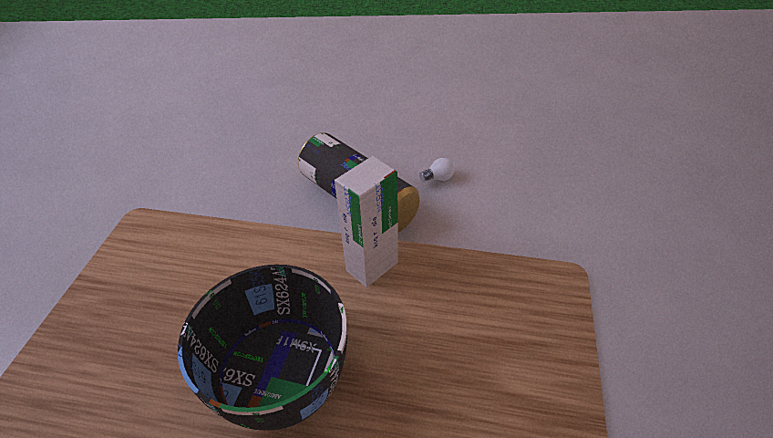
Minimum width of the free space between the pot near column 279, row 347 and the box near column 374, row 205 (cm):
4.8
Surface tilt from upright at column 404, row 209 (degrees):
0
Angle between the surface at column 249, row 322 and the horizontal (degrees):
71
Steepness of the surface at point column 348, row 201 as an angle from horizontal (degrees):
90
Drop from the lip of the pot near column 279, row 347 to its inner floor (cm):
6.0
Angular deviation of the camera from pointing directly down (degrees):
44
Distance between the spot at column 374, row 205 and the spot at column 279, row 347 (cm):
13.8
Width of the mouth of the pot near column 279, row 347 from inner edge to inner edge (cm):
11.0
